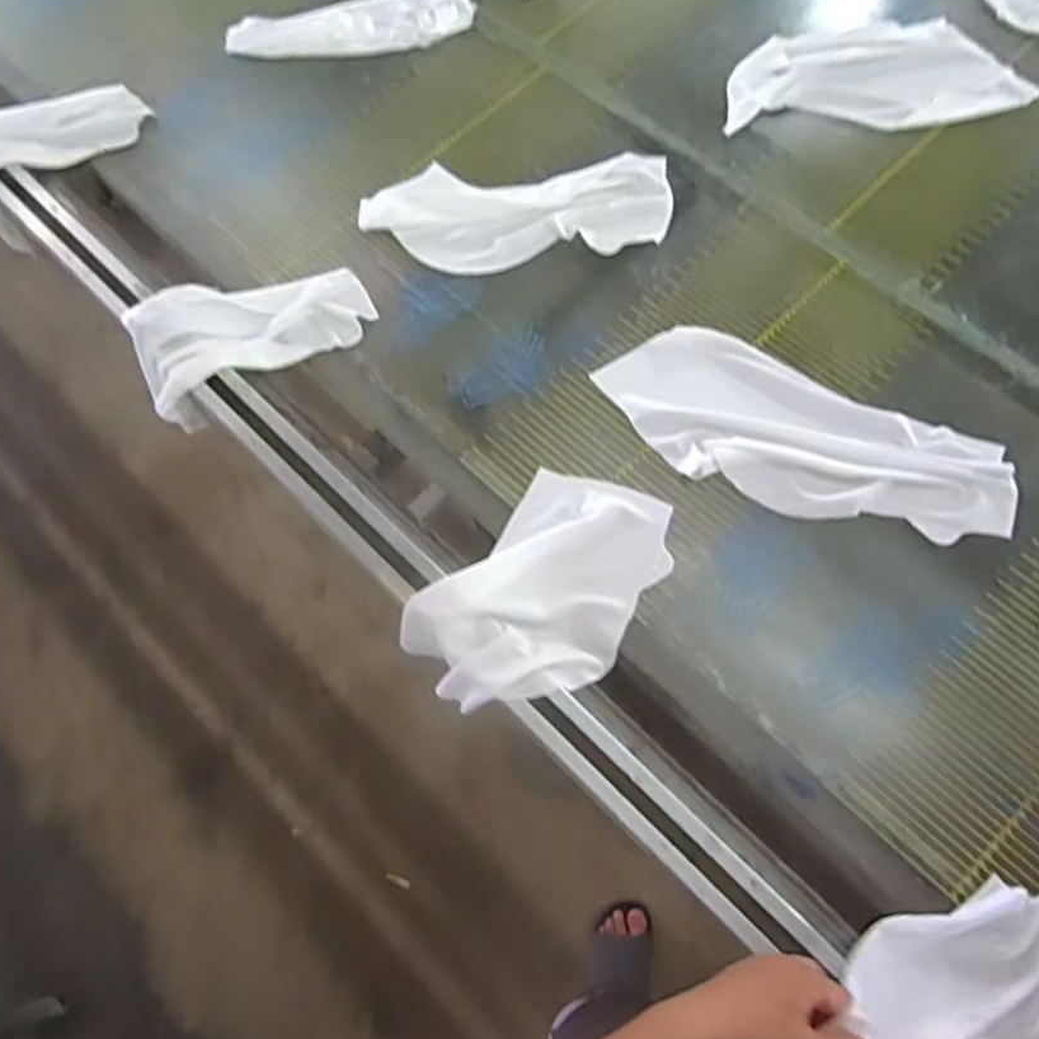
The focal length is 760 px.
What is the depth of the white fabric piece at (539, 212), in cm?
94.2
